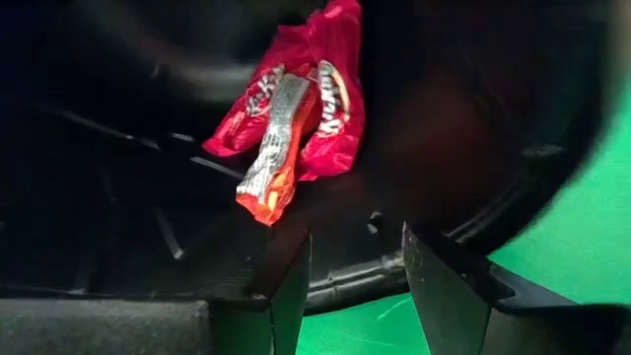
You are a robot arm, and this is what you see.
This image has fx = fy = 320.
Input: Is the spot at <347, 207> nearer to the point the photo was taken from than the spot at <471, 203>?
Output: nope
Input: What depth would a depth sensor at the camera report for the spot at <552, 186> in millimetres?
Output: 119 mm
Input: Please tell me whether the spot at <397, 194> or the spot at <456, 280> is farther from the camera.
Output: the spot at <397, 194>
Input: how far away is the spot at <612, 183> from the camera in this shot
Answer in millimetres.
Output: 113 mm
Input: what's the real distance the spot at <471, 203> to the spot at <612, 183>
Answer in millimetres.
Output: 47 mm
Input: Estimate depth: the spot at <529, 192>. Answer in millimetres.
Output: 121 mm
